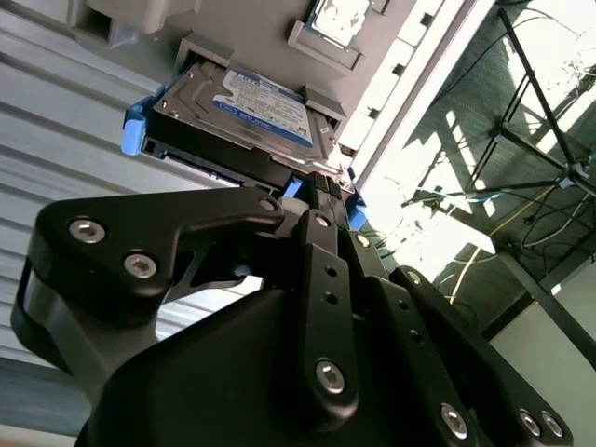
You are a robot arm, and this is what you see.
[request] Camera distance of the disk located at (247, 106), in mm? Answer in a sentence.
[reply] The camera is 207 mm from the disk located at (247, 106).
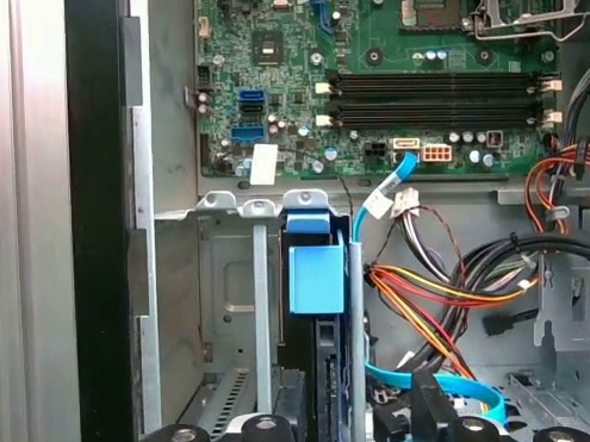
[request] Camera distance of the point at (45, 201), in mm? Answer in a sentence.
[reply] The camera is 351 mm from the point at (45, 201).
